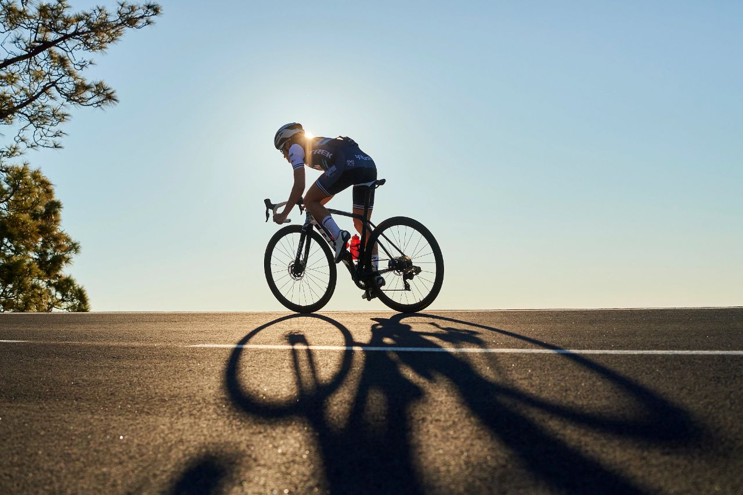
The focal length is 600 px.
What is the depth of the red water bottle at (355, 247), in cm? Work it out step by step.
Edge pixels: (355, 234), (353, 260)
Actual size ≈ 28.5 cm
Size in pixels = sqrt((355 - 353)^2 + (260 - 234)^2) = 26 px
Depth = focal length * actual size / size in pixels = 600 * 28.5 / 26 = 657.7 cm
